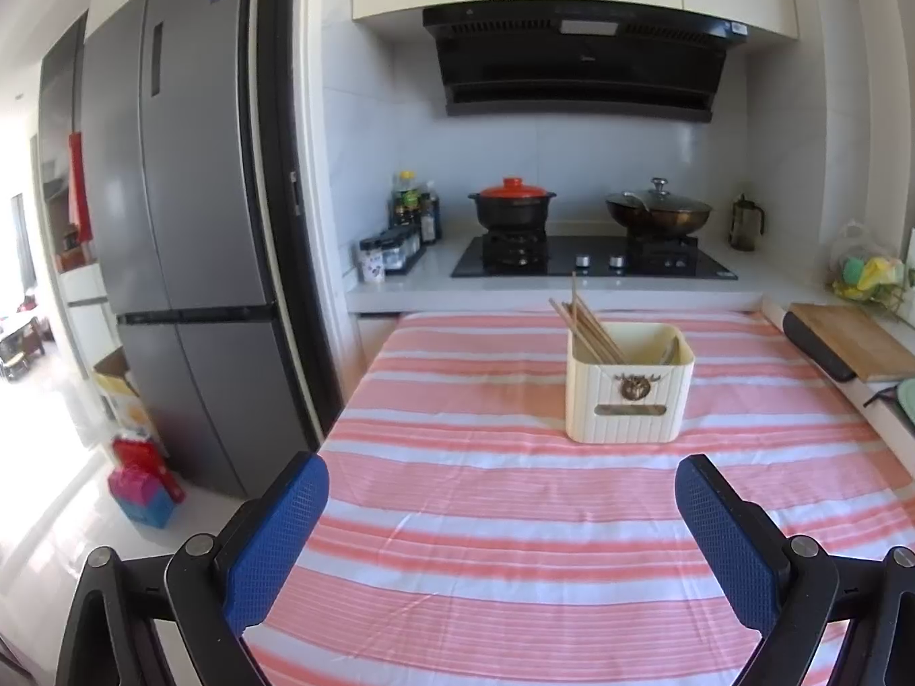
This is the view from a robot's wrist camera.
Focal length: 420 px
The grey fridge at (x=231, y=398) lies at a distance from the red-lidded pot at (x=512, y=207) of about 100.4 cm.
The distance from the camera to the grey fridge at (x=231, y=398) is 107.3 cm.
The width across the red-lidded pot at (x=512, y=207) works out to 19.8 cm.
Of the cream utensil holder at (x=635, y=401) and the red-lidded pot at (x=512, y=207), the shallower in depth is the cream utensil holder.
